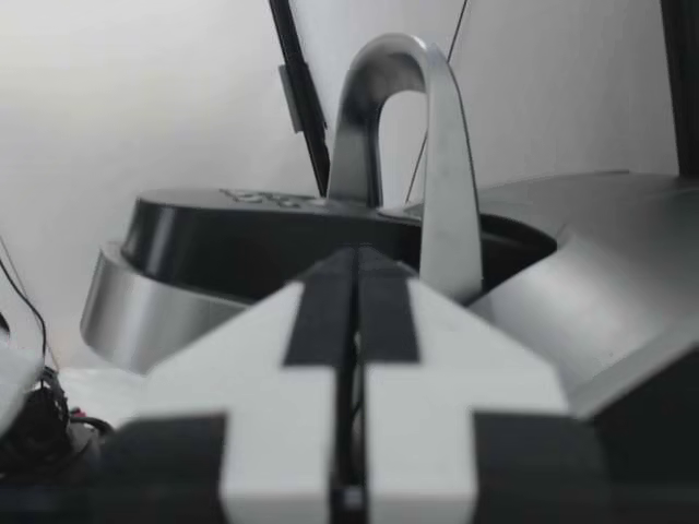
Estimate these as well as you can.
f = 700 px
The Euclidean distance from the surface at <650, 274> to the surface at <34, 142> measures 873 mm.
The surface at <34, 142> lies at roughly 910 mm from the camera.
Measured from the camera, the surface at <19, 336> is 1032 mm away.
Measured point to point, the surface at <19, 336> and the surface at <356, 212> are 927 mm apart.
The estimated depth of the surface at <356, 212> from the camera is 254 mm.
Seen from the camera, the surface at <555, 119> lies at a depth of 511 mm.
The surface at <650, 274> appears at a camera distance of 218 mm.
